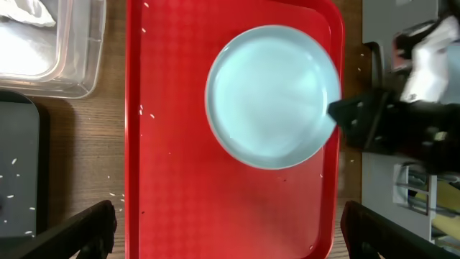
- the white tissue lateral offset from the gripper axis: 0.200 meters left
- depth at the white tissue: 0.227 meters
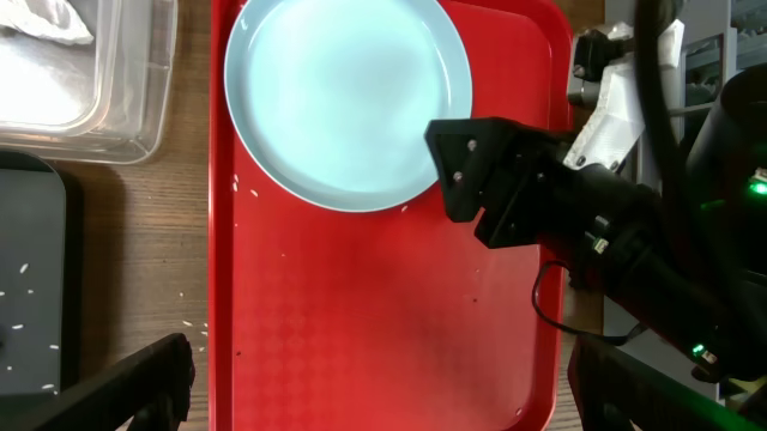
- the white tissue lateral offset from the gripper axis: 0.199 meters left
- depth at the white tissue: 0.228 meters
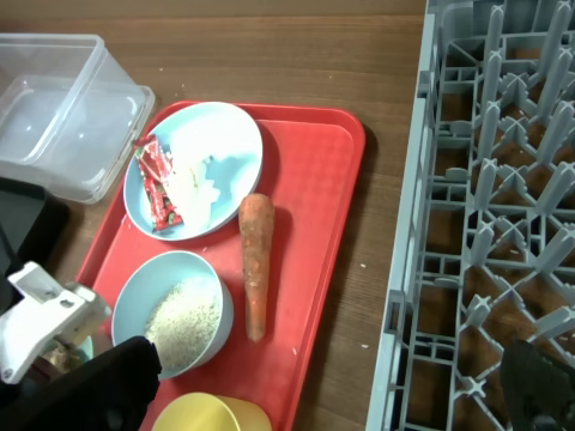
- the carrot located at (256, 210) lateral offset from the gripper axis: 0.072 meters left
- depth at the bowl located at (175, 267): 0.393 meters
